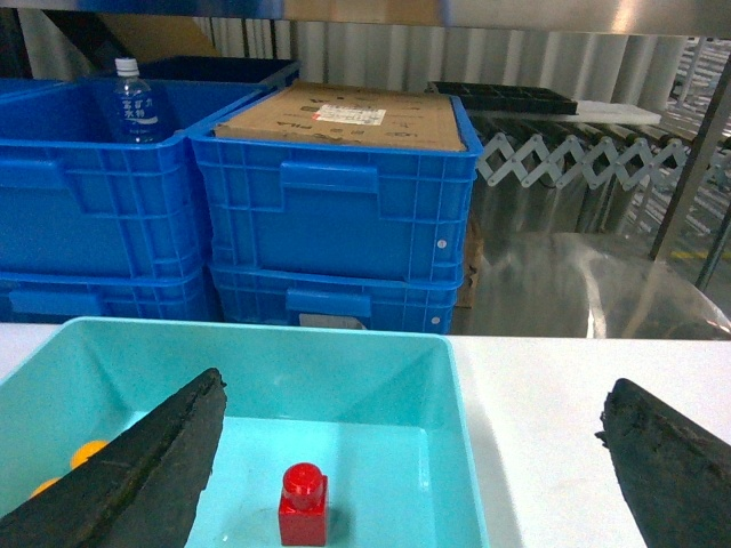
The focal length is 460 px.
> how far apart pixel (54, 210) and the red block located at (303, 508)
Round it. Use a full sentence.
A string stretched from pixel (54, 210) to the red block located at (303, 508) would measure 0.42 m.
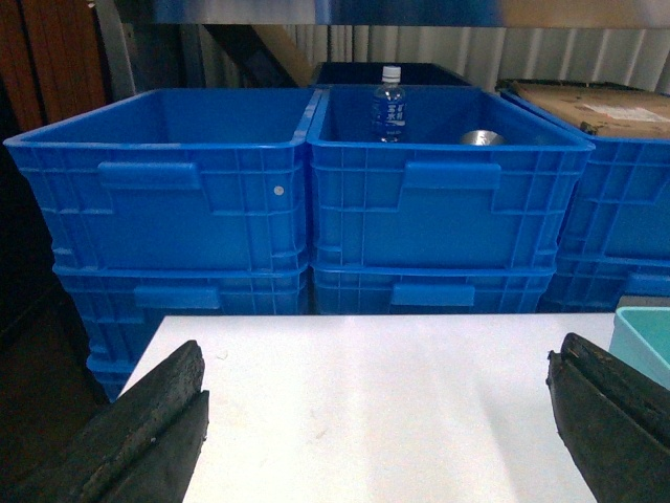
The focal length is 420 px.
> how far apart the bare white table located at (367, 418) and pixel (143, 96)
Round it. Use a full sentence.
A string stretched from the bare white table located at (367, 418) to pixel (143, 96) would measure 0.64 m.
